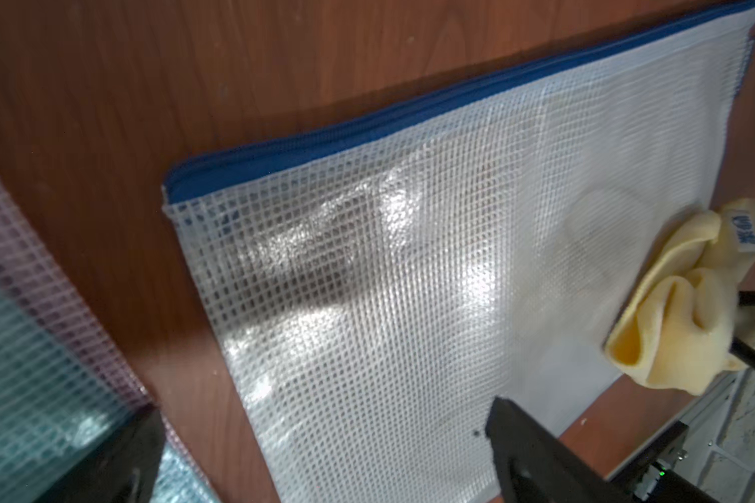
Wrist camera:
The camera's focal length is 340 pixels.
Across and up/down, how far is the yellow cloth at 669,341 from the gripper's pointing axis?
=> 23.4 centimetres to the right, 8.8 centimetres down
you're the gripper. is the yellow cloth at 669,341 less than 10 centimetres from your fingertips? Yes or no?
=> no
